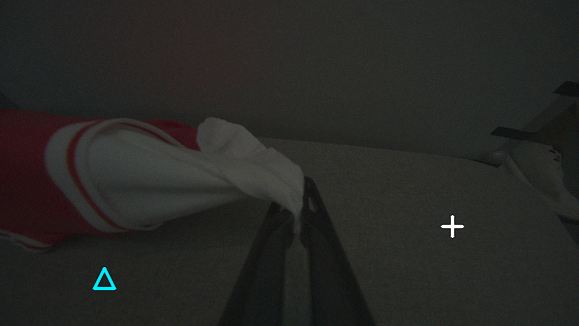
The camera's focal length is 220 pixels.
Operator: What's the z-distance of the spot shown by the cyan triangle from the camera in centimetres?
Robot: 14.0 centimeters.
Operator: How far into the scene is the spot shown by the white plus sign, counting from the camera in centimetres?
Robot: 18.9 centimeters.
